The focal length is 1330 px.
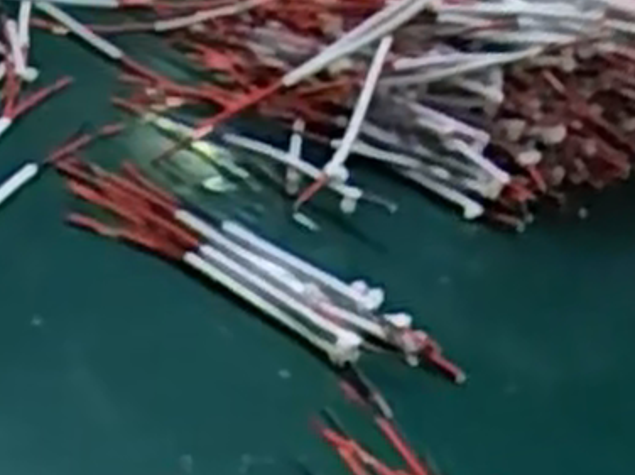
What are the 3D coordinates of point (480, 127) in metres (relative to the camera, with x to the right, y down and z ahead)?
(0.069, -0.046, 0.559)

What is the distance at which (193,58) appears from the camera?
63.2 cm

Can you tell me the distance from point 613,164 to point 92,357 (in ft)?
0.832

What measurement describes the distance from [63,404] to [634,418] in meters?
0.354

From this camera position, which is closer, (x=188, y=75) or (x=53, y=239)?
(x=53, y=239)

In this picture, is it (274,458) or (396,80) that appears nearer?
(274,458)

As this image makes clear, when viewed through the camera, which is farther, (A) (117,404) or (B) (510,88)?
(B) (510,88)

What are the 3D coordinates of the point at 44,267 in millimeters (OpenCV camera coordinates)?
(-90, 10, 448)

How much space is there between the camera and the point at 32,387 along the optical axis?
0.396 meters

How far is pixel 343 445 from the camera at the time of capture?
1.170 feet

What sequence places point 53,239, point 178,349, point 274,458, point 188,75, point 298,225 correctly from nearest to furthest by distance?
point 274,458 < point 178,349 < point 53,239 < point 298,225 < point 188,75

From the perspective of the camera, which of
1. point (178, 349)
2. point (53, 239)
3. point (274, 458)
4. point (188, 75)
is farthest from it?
point (188, 75)

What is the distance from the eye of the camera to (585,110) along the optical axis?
1.860 feet

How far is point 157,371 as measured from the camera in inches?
16.09

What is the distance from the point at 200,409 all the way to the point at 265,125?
0.212m

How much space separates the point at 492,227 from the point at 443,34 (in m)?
0.086

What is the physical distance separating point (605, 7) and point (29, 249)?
261mm

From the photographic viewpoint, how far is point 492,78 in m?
0.543

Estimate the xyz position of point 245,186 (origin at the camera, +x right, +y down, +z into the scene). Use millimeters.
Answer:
(-29, -21, 542)

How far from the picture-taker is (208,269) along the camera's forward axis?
1.519 feet

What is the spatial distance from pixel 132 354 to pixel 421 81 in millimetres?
200

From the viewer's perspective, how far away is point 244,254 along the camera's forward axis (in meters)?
0.470

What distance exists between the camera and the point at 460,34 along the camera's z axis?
1.841 ft
